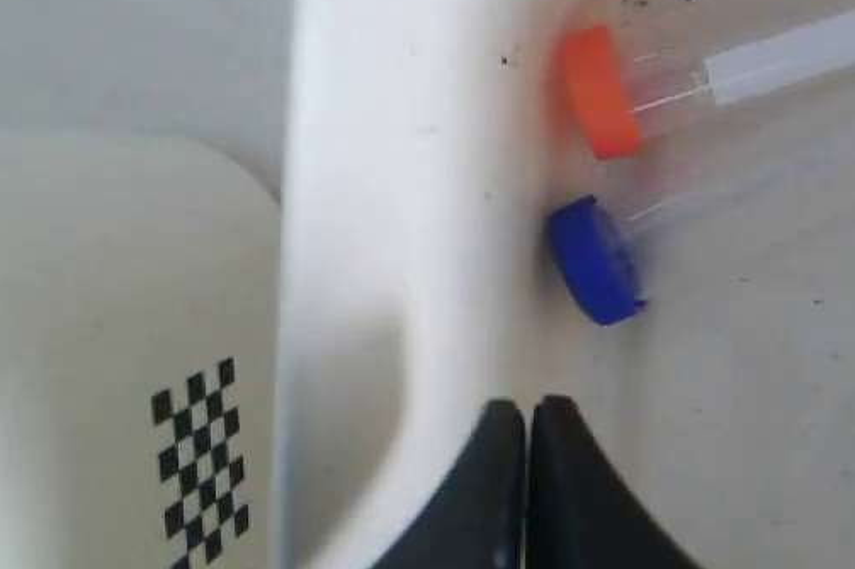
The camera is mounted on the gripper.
length of the orange-red cap @ (590, 68) (centimeters) = 3
